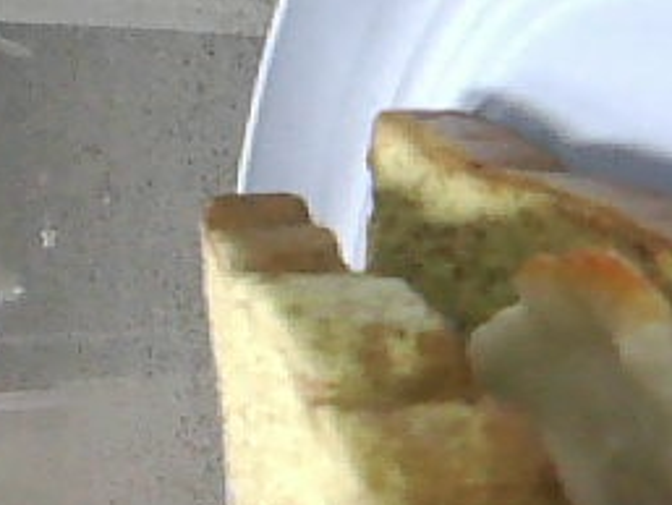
Find the real distance, not the image one, between pixel x=427, y=200 and pixel x=435, y=51. Reply in plain English.

I'd say 5.0cm.

Checking: how far is pixel x=427, y=200 from my camera right now? Reply in plain English.

About 19.5cm from the camera.

Pixel x=435, y=51 — depth? Reply in plain English.

About 23.5cm from the camera.

What's the spatial distance between pixel x=145, y=197 and pixel x=322, y=265? Reply in plain English.

Estimated: 27.9cm.

Say which is more distant from the camera: pixel x=369, y=393 or pixel x=322, y=265. Reply in plain English.

That's pixel x=322, y=265.

Is pixel x=184, y=22 nearer the camera than pixel x=505, y=255 is? Reply YES or NO.

NO

How far from the camera would you say pixel x=145, y=197 is? Reply in plain English.

Roughly 43.2cm from the viewpoint.

